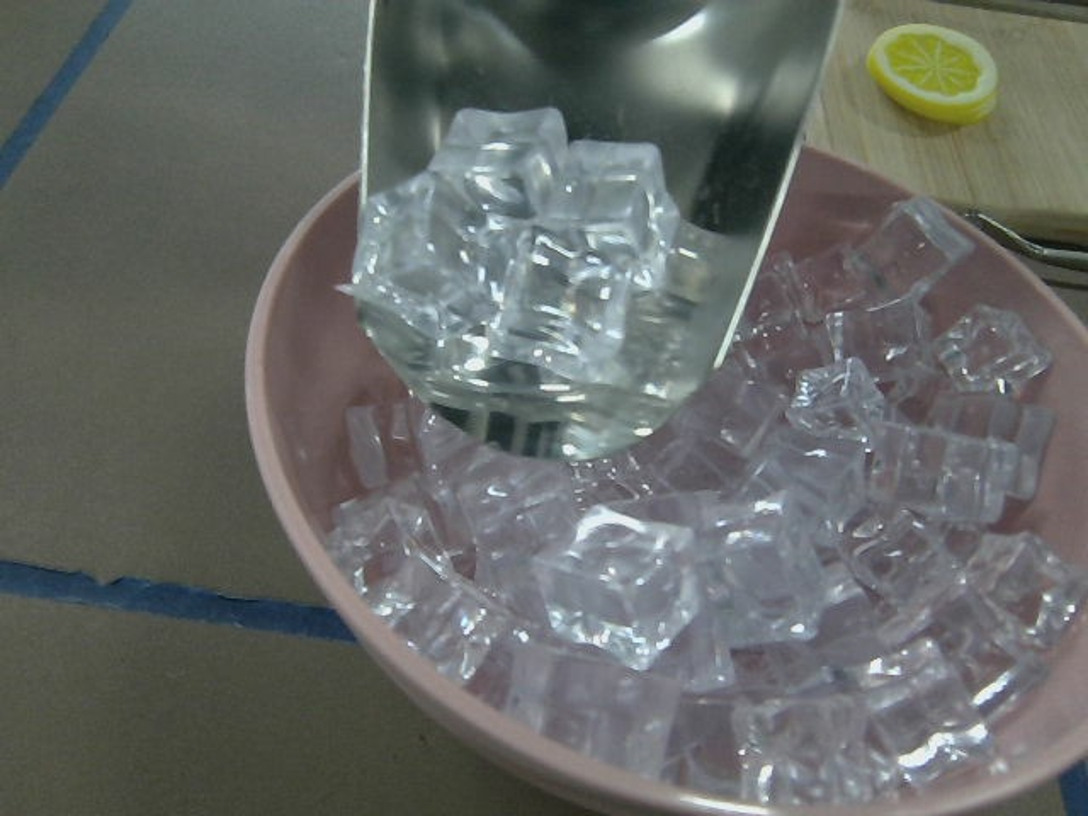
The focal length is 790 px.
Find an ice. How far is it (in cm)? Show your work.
Position in the image: (991, 352)
Edges: (960, 317), (1020, 389)
Size in the image = sqrt((1020 - 960)^2 + (389 - 317)^2) = 94 px
Real size: about 2.6 cm
Distance from the camera = focal length * real size / size in the image = 790 * 2.6 / 94 = 21.9 cm
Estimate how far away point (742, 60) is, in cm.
17.4
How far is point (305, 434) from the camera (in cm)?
19.0
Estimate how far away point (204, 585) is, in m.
0.236
